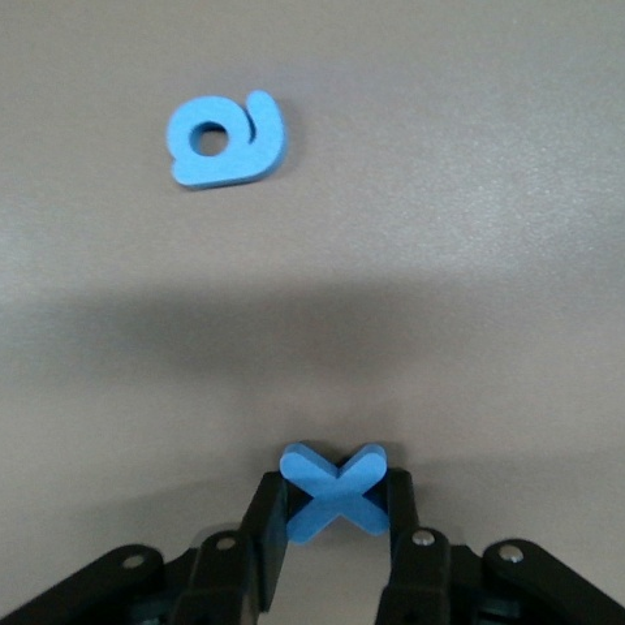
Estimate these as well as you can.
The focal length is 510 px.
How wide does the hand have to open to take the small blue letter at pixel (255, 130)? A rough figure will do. 33 millimetres
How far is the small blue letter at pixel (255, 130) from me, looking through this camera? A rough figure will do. 144 millimetres
